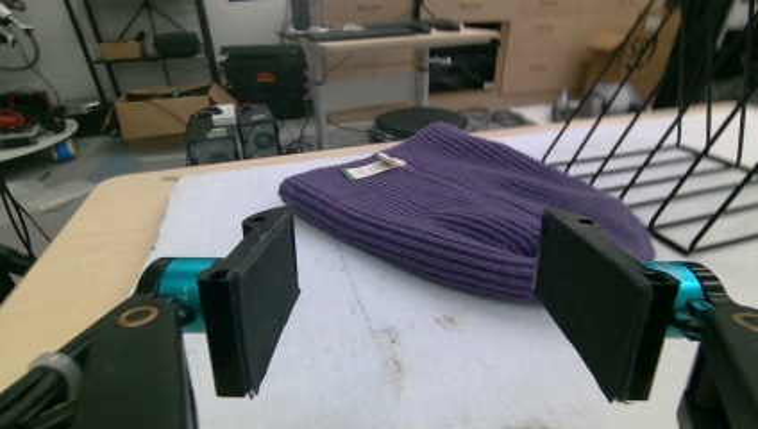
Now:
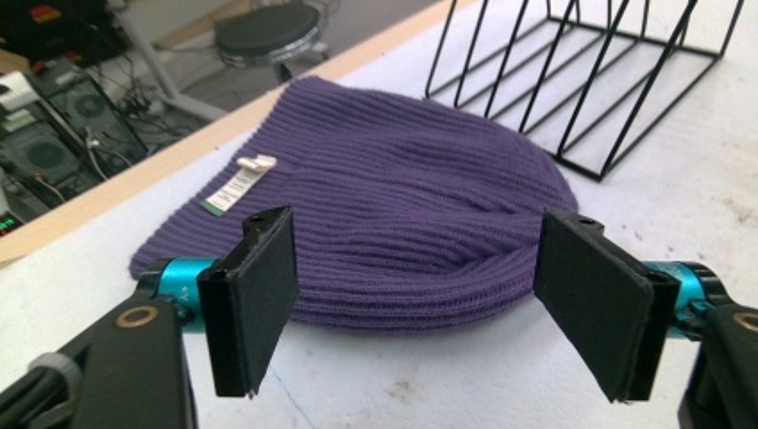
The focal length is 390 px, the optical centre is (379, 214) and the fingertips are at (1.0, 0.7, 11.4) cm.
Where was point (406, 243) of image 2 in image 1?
[490, 222]
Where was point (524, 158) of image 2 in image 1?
[613, 208]
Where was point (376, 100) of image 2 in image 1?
[498, 149]
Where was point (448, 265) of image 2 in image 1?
[518, 250]
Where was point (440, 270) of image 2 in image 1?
[511, 252]
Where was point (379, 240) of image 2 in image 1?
[469, 215]
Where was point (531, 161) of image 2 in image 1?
[619, 212]
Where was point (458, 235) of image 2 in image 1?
[534, 230]
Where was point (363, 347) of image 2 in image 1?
[425, 288]
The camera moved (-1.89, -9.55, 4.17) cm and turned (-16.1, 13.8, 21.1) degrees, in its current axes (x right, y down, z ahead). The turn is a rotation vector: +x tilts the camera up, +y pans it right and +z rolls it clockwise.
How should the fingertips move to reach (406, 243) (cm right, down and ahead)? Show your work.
In image 1: (490, 222)
Lens distortion: small
Without the rotation = (490, 222) rotated by (16.1, -13.8, -21.1) degrees = (373, 89)
Parallax in y = 89 - 243 = -154 px
Pixels from centre = 89 - 214 = -125 px
Depth = (focal length * move down - pixels from centre * move ahead) / parallax = (390 * (-9.55) - (-125) * 4.17) / (-154) = (-3724.5 - (-521.25)) / (-154) = -3203.25 / (-154) = 20.8 cm
Right of the camera = (x - centre x) * depth / focal length = (406 - 379) * 20.8 / 390 = 1.4 cm
Down from the camera = (y - centre y) * depth / focal length = (243 - 214) * 20.8 / 390 = 1.5 cm
Offset = (right, down, depth) - fingertips = (1.4, 1.5, 20.8) - (1.0, 0.7, 11.4) = (0.4, 0.8, 9.4) cm
Would closing now pinch that exact spot? no
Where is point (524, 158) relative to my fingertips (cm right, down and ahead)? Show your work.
In image 1: (613, 208)
Lens distortion: small
Without the rotation = (613, 208) rotated by (16.1, -13.8, -21.1) degrees = (476, 37)
Parallax in y = 37 - 158 = -121 px
Pixels from centre = 37 - 214 = -177 px
Depth = (focal length * move down - pixels from centre * move ahead) / parallax = (390 * (-9.55) - (-177) * 4.17) / (-121) = (-3724.5 - (-738.09)) / (-121) = -2986.41 / (-121) = 24.7 cm
Right of the camera = (x - centre x) * depth / focal length = (524 - 379) * 24.7 / 390 = 9.2 cm
Down from the camera = (y - centre y) * depth / focal length = (158 - 214) * 24.7 / 390 = -3.5 cm
Offset = (right, down, depth) - fingertips = (9.2, -3.5, 24.7) - (1.0, 0.7, 11.4) = (8.2, -4.2, 13.3) cm
Would closing now pinch that exact spot? no
